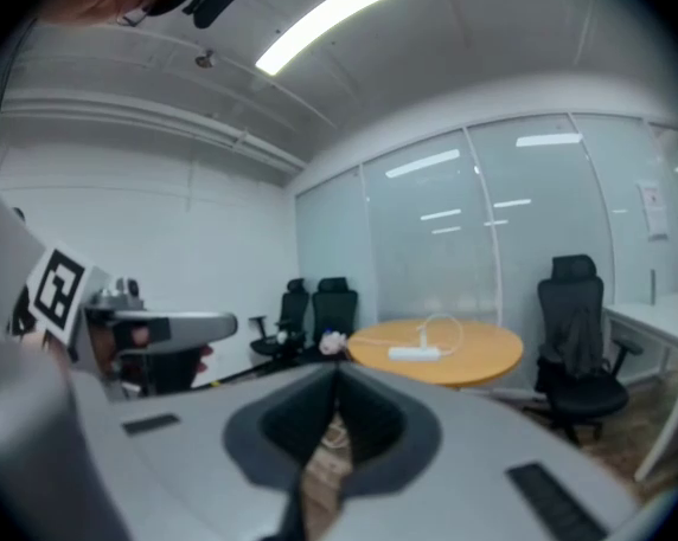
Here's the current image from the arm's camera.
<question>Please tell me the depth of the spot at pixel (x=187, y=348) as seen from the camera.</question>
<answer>0.3 feet</answer>
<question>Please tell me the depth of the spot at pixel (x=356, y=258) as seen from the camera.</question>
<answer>6.2 feet</answer>
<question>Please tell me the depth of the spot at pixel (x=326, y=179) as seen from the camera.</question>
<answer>6.9 feet</answer>
